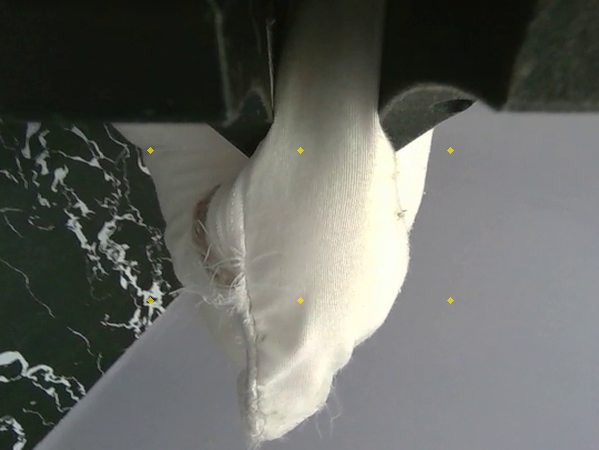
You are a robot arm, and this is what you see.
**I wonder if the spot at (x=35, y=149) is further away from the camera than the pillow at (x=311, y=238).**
yep

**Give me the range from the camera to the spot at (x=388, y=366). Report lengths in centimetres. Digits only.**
47.3

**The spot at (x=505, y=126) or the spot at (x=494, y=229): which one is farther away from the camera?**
spot at (x=505, y=126)

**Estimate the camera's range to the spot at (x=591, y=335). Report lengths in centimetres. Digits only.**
48.8

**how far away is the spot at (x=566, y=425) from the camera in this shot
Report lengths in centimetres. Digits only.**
41.7

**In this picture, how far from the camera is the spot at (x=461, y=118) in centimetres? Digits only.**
85.0

